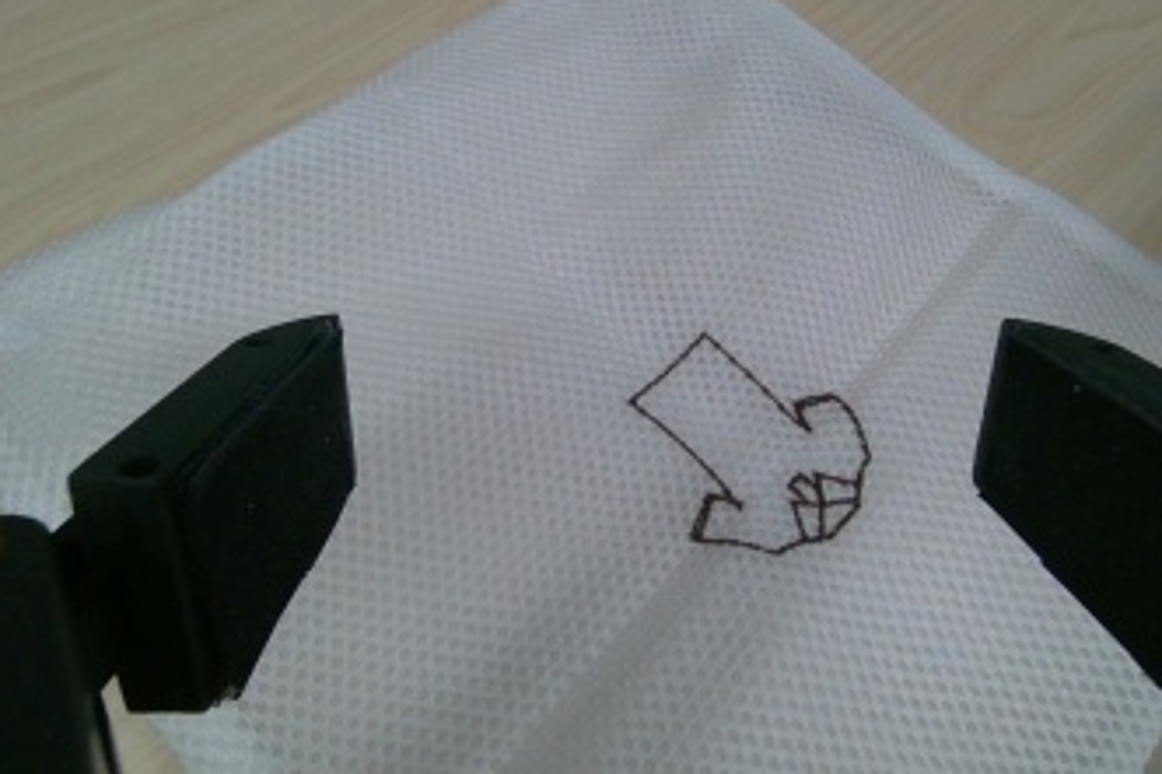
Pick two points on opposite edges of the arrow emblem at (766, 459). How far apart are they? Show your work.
Actual span ≈ 6.8 cm
Edges: (710, 334), (804, 545)
Span in pixels = √((804 − 710)² + (545 − 334)²) = 231 px
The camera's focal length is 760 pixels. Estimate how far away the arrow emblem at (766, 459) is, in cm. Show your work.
Distance from the camera = focal length × actual span ÷ span in pixels = 760 × 6.8 ÷ 231 = 22.4 cm
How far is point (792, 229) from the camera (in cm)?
25.8
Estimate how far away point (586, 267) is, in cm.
24.5
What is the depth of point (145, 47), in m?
0.281
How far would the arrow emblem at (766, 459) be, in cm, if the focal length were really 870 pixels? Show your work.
Distance from the camera = focal length × actual span ÷ span in pixels = 870 × 6.8 ÷ 231 = 25.6 cm
